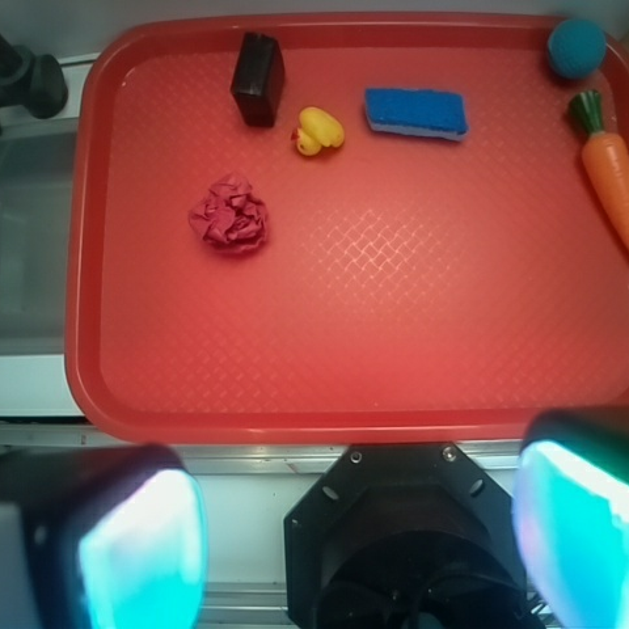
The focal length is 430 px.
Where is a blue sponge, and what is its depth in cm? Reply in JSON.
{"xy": [416, 112], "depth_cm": 28.8}
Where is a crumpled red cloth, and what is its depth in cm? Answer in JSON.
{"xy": [228, 215], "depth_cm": 25.7}
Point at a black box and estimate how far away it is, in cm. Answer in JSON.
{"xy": [256, 80], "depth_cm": 26.7}
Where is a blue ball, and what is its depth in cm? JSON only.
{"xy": [575, 47], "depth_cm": 28.5}
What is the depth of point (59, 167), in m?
0.31
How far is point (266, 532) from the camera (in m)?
0.28
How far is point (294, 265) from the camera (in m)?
0.30
